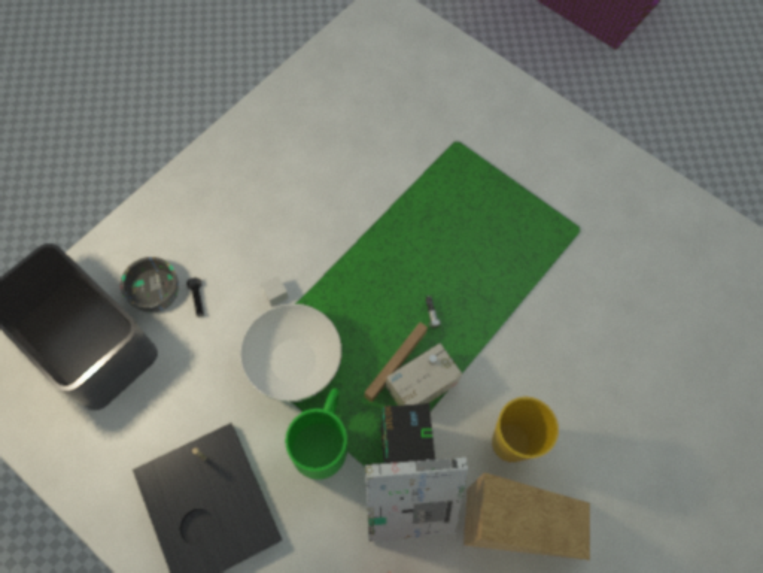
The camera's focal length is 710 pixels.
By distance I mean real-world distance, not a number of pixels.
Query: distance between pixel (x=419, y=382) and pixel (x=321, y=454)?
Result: 15.7 centimeters
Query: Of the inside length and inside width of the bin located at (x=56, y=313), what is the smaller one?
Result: 10.9 centimeters
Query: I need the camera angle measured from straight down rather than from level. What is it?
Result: 23 deg
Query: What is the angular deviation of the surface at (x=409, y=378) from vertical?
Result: 90 deg
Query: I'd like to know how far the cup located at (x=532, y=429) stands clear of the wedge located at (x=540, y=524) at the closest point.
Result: 2.9 centimeters
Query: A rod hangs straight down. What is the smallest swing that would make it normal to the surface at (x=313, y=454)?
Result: 0 deg
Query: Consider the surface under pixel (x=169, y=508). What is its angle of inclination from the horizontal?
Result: 0 deg
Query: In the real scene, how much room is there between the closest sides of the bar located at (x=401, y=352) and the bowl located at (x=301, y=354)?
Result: 4.6 centimeters
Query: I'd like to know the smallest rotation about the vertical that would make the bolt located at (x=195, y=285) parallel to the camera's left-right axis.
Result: 75 deg
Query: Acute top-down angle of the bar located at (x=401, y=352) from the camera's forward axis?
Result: 33 deg
